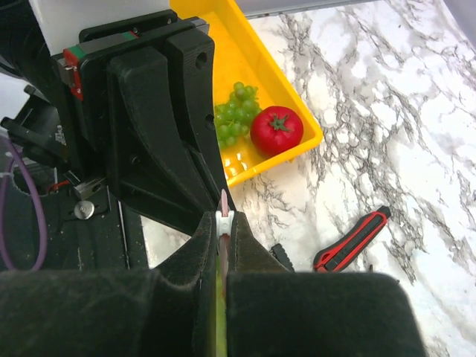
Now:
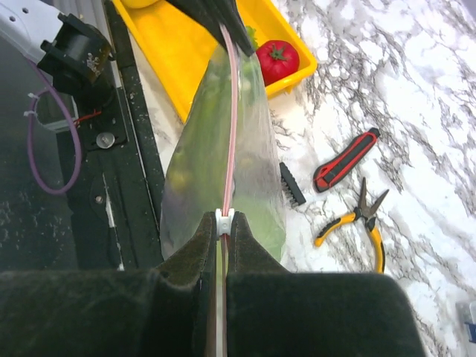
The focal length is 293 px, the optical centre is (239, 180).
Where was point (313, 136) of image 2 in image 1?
[315, 212]
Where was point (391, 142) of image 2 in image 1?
[403, 222]
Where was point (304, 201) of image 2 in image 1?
hidden
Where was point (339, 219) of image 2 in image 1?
hidden
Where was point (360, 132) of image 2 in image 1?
[368, 210]
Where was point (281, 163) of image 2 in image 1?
[277, 245]
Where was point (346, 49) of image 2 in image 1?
[357, 112]
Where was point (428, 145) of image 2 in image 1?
[445, 227]
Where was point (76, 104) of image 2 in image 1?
[57, 170]
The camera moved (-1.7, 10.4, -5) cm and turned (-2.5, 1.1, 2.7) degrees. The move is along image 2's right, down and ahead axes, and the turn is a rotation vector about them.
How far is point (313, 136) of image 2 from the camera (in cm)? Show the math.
In image 1: (315, 212)
Lens distortion: small
Corrected for the turn = (315, 212) rotated by (2.5, -1.1, -2.7) degrees = (310, 196)
Shift in y = 196 - 136 = 60 px
Pixels from centre = 196 - 180 = 16 px
Depth = (focal length * move down - pixels from centre * move ahead) / shift = (293 * 10.4 - 16 * (-5)) / 60 = (3047.2 - (-80)) / 60 = 3127.2 / 60 = 52.1 cm
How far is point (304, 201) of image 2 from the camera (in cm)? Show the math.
In image 1: hidden, so can't triangulate
Depth by eye ~ 47.5 cm
